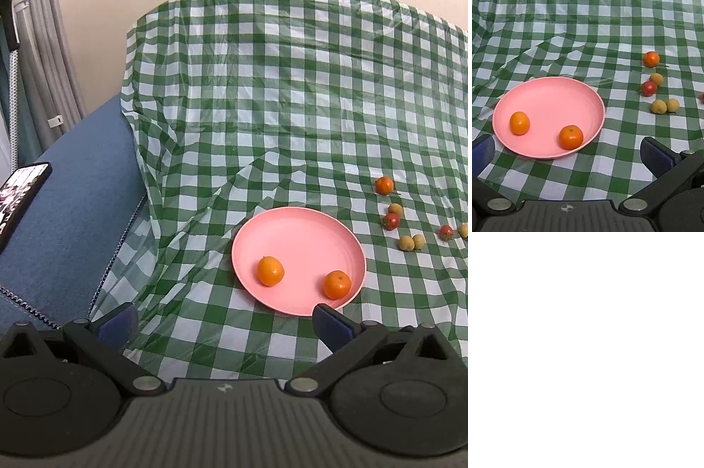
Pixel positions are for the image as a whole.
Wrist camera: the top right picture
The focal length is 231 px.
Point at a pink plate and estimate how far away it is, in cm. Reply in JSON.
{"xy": [552, 93], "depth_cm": 46.1}
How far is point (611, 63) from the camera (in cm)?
53.6
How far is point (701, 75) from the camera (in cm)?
47.7
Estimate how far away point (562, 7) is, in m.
0.639
